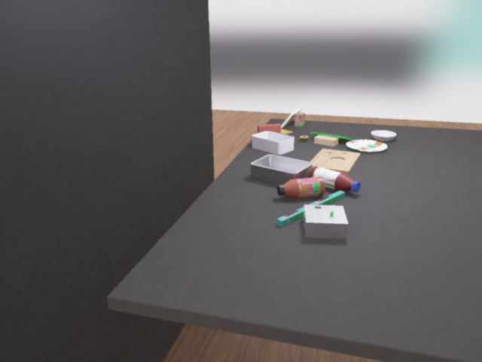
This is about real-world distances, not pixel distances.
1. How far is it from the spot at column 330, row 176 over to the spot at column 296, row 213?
21.9 cm
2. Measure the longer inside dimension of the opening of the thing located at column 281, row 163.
14.9 cm
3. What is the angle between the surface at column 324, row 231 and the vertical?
0 degrees
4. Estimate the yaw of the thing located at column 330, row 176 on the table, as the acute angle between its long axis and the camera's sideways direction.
45 degrees
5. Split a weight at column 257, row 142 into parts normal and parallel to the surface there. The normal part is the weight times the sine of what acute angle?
0 degrees
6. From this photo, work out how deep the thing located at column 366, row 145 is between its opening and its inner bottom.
0.8 cm
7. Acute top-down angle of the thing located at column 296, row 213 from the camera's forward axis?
48 degrees
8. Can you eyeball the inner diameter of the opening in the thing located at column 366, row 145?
13.8 cm
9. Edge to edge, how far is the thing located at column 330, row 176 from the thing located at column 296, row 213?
1.0 cm
